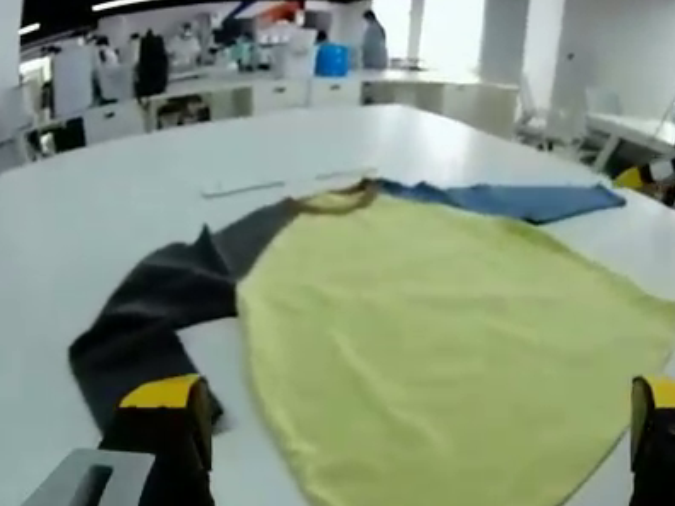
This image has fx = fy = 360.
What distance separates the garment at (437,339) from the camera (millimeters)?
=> approx. 256 millimeters
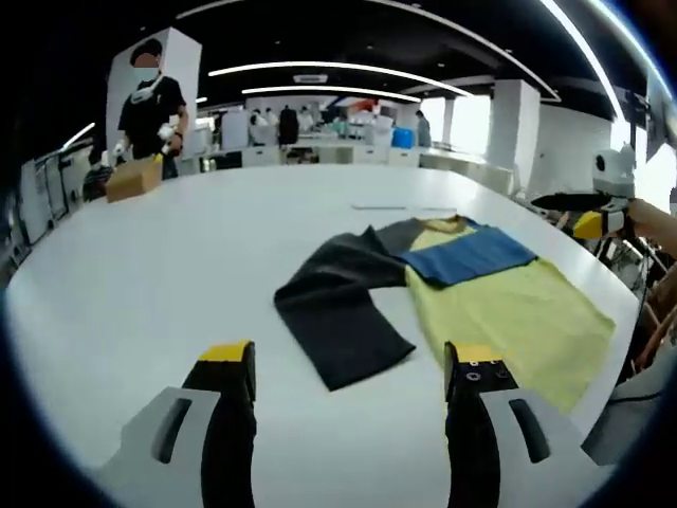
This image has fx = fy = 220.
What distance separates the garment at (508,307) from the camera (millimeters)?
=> approx. 236 millimeters
